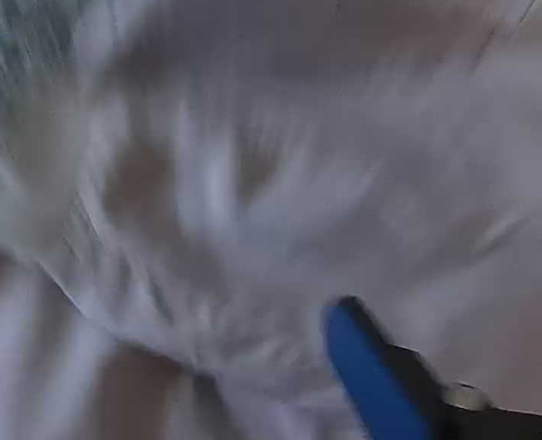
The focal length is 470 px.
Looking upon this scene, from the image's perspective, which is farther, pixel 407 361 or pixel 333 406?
pixel 333 406

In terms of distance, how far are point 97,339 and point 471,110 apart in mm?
312

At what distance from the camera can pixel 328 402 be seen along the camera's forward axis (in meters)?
0.258

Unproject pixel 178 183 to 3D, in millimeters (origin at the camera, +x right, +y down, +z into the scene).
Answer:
(-65, -26, 325)

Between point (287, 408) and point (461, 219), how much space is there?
0.528 feet

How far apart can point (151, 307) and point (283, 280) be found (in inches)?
3.38

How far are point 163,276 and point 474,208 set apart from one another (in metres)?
0.213

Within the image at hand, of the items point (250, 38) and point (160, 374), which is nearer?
point (160, 374)

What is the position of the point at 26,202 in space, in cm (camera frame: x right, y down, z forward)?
(-18.3, -1.1, 31.9)

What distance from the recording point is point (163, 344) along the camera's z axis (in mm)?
281

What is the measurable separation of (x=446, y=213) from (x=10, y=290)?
12.05 inches

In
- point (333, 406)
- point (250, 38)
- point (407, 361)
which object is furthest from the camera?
point (250, 38)

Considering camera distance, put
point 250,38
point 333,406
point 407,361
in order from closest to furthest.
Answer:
point 407,361 < point 333,406 < point 250,38

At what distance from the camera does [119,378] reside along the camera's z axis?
0.274 meters

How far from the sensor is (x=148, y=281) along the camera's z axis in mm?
299

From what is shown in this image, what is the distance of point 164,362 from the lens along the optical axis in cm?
27.7

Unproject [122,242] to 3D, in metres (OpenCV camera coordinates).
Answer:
(-0.101, 0.016, 0.310)

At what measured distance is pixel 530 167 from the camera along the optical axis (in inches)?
12.17

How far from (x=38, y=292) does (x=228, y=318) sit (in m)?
0.135

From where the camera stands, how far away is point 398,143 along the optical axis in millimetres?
318

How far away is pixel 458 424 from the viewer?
0.075 m

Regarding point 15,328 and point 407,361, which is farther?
point 15,328

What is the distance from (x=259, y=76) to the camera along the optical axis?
13.77 inches
